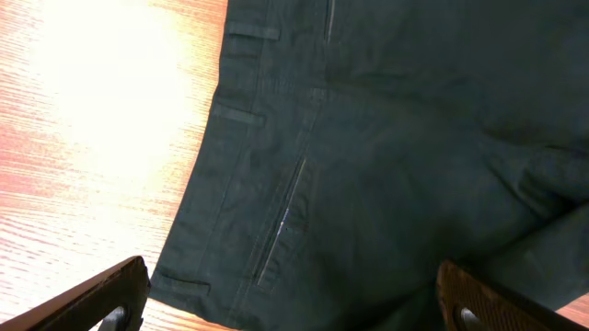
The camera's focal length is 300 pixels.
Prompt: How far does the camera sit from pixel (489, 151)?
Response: 315 mm

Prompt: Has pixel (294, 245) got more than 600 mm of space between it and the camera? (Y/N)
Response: N

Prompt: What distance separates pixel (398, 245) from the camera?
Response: 306 mm

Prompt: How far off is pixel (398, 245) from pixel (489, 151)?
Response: 139 mm

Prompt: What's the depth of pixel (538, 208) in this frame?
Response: 319 mm

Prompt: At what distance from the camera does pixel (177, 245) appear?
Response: 280 mm

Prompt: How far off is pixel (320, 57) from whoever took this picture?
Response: 292 mm

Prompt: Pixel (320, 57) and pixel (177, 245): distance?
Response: 227 mm

